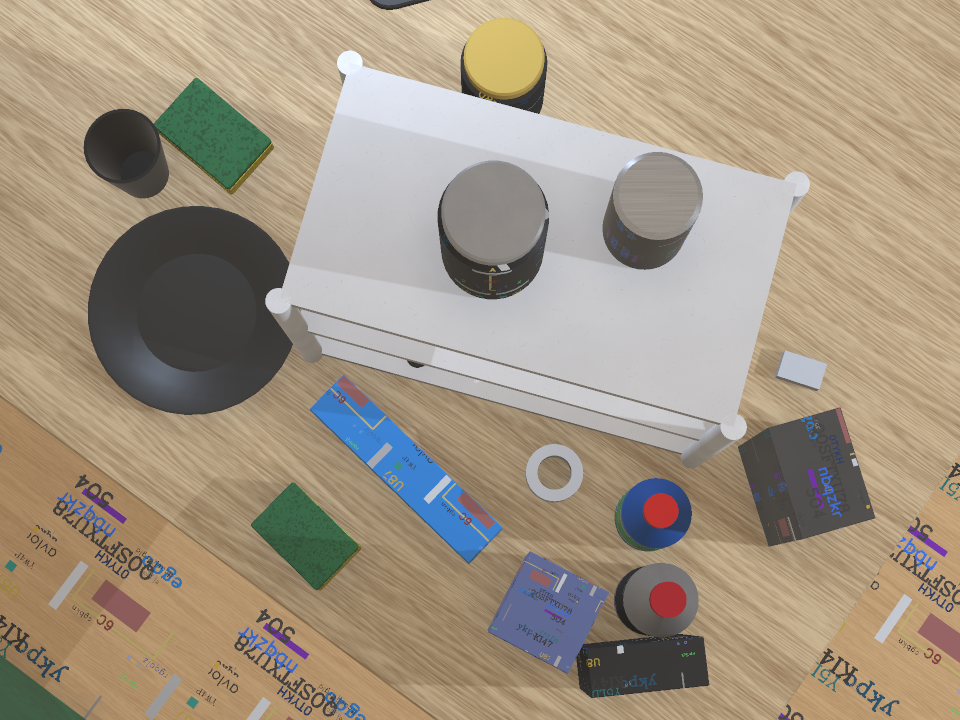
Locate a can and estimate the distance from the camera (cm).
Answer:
(651, 210), 127.8 cm

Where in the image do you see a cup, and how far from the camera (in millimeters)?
[127,152], 1687 millimeters

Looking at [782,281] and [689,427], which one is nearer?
[689,427]

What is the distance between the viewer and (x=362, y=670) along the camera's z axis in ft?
7.290

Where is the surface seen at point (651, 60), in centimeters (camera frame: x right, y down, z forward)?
(16.7, -29.2, 171.2)

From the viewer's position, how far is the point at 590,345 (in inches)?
54.63

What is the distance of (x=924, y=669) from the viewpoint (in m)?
2.221

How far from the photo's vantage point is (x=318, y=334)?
1.529m

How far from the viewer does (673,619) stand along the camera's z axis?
148.2cm

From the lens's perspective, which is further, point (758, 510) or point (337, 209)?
point (758, 510)

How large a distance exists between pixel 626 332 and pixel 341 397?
0.346 m

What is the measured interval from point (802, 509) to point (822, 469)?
0.038 m

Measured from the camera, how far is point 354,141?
1.411 meters

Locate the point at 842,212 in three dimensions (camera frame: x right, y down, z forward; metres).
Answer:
(0.349, -0.142, 1.690)

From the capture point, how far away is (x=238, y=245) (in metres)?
1.675

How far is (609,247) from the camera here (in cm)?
138.4

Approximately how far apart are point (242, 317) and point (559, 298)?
1.321ft

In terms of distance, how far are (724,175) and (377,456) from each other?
1.415 ft
